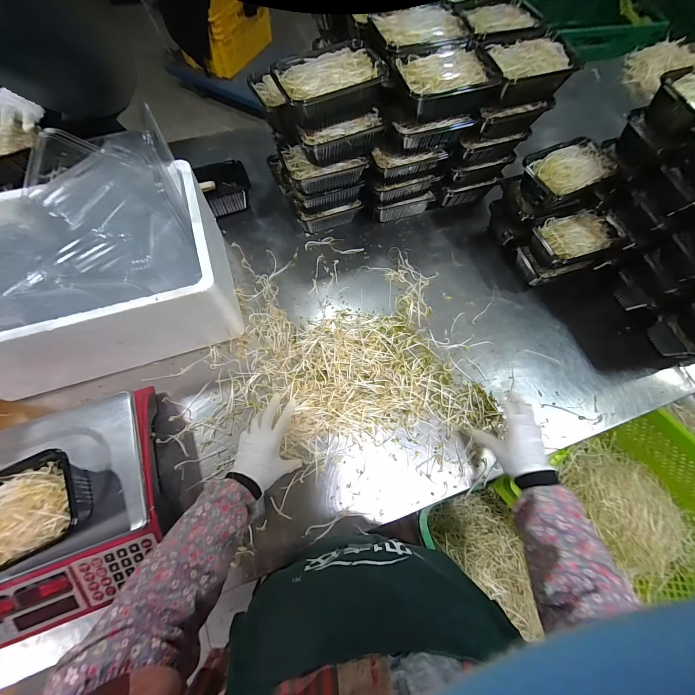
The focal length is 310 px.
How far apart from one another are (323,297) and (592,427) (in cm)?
63.5

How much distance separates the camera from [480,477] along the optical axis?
596 mm

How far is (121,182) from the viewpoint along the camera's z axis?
1.716 feet

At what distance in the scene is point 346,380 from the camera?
0.637m

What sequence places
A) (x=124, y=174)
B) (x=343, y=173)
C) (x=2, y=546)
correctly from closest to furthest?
(x=2, y=546) → (x=124, y=174) → (x=343, y=173)

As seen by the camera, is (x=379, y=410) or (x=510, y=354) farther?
(x=510, y=354)

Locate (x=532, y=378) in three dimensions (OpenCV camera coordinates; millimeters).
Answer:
(402, 66, 670)

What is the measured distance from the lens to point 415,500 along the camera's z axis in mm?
577

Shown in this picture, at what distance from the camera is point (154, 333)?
0.588 meters

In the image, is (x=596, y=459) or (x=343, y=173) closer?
(x=343, y=173)

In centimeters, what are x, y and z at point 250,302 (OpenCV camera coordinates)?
(-22.7, -10.4, 72.0)

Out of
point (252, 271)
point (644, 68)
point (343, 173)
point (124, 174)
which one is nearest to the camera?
point (124, 174)

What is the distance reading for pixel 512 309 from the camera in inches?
28.71

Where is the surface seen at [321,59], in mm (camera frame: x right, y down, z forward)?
(-46, -505, 541)

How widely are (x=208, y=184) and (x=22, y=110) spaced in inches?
14.64

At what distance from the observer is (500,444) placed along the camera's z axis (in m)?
0.490

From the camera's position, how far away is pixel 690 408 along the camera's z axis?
3.930ft

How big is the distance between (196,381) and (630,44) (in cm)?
215.2

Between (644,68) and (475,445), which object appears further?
(644,68)

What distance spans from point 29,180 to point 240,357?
0.492 m

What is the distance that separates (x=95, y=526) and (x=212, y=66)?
267.9 centimetres

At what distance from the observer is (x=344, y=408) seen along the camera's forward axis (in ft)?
2.035

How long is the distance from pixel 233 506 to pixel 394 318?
484mm
